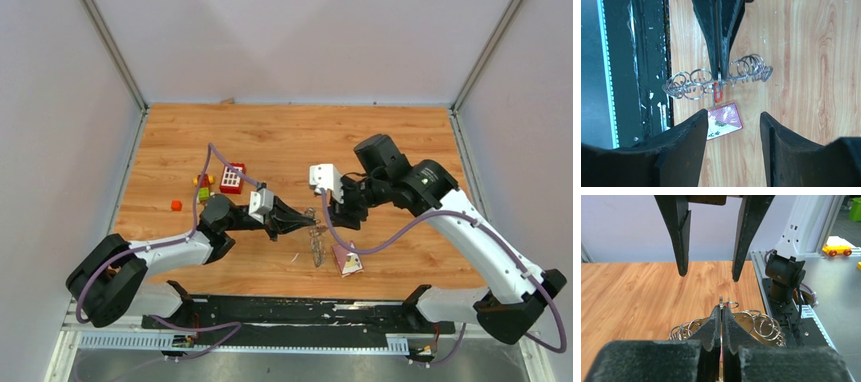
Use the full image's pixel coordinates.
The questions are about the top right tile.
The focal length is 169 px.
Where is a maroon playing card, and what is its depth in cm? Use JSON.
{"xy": [724, 120], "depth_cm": 37.9}
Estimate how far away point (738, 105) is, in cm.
39.9
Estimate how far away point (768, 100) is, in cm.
40.6
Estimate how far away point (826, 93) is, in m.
0.419
